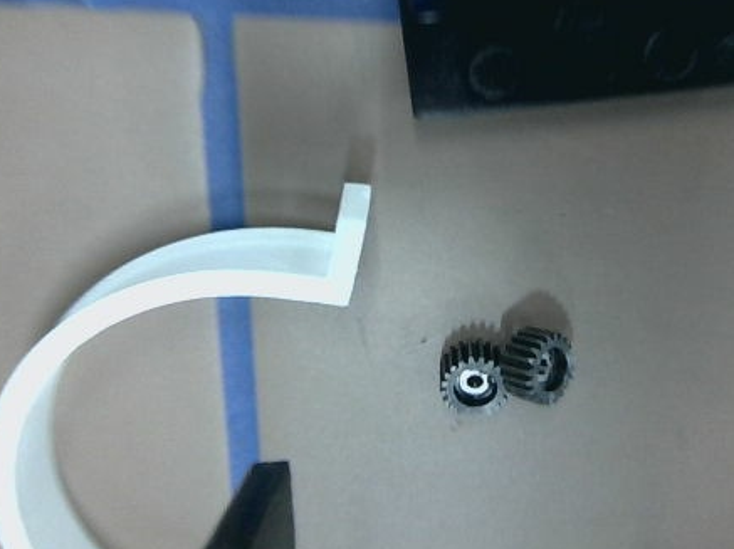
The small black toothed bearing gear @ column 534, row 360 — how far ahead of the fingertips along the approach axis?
Something like 67mm.

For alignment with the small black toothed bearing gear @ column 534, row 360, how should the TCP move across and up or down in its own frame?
8mm right and 2mm up, then it's aligned.

